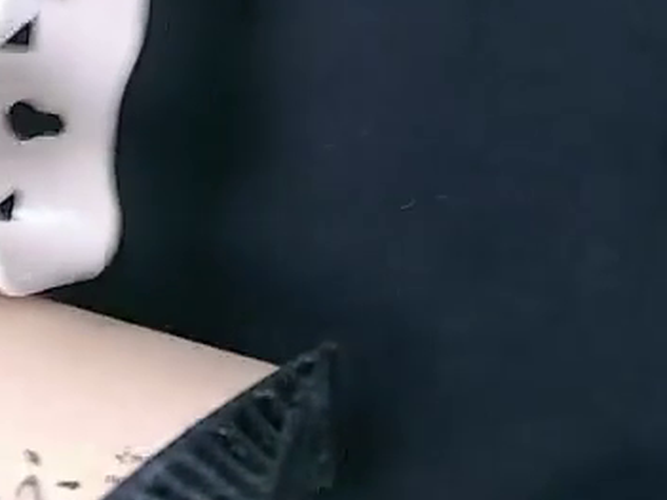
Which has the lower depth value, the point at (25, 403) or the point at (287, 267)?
The point at (25, 403)
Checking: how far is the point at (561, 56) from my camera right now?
233 millimetres
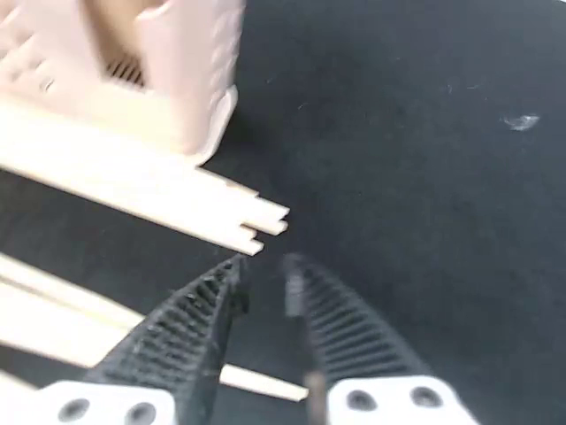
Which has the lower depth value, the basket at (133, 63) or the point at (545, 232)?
The basket at (133, 63)
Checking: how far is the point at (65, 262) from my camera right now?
201 millimetres
